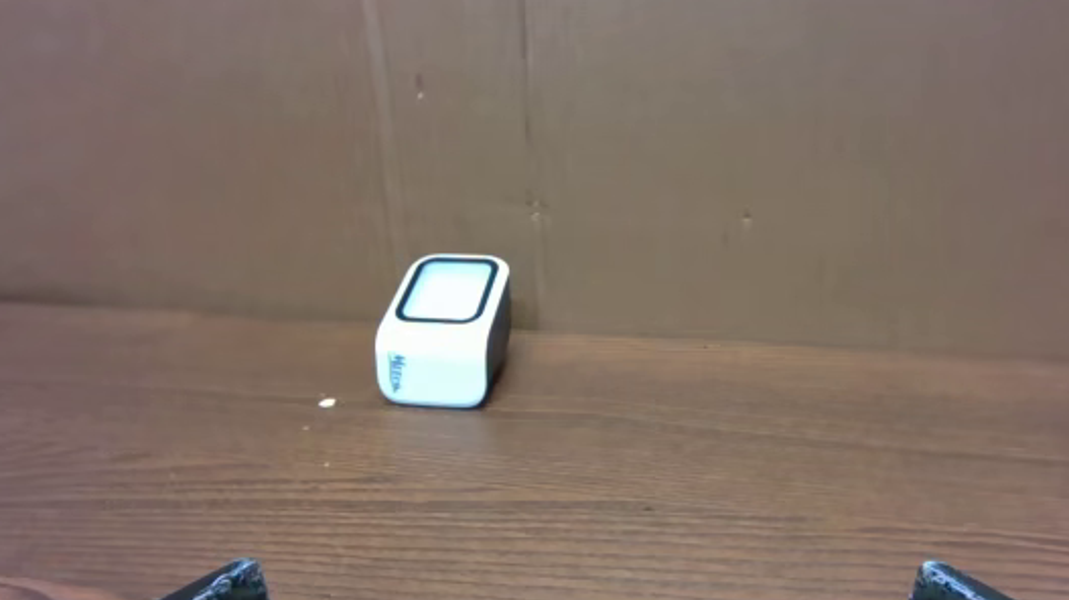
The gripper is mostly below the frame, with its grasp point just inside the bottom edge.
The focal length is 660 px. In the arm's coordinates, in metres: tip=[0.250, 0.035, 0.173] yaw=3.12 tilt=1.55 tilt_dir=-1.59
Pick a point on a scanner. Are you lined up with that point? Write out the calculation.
Scanner: at (445, 331)
Where the gripper would land if lowered vertically: below the picture
Offset right in the picture ≈ -0.114 m
Offset up in the picture ≈ 0.393 m
Picture right, in the arm's axes = (cos(yaw), sin(yaw)) = (cos(3.12), sin(3.12)) = (-1.000, 0.022)
Picture up, in the arm's axes = (-sin(yaw), cos(yaw)) = (-0.022, -1.000)
Move = offset right * picture right + offset up * picture up = -0.114 * (-1.000, 0.022) + 0.393 * (-0.022, -1.000) = (0.105, -0.396) m
Goal = tip + move = (0.250, 0.035) + (0.105, -0.396) = (0.355, -0.361) m
Distance to move = sqrt(0.105^2 + (-0.396)^2) = 0.410 m
Lined up (within 0.02 m)? 0.410 >= 0.02, so no
